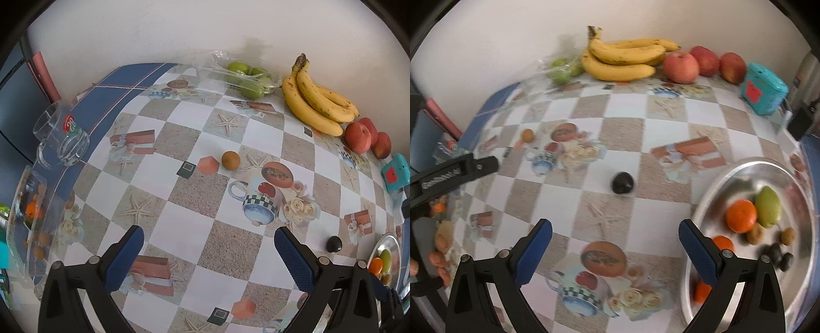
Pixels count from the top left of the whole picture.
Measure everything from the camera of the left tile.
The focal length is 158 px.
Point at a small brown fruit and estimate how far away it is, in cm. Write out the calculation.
Position in the image: (231, 160)
Opposite edges: (231, 150), (231, 170)
Apparent size = 170 - 150 = 20 px
Physical size ≈ 2.6 cm
Distance = focal length * physical size / apparent size = 158 * 2.6 / 20 = 20.5 cm
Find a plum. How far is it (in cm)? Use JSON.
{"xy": [334, 244], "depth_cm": 15.3}
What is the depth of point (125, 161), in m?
0.23
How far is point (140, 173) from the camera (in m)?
0.22
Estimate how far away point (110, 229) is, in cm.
18.1
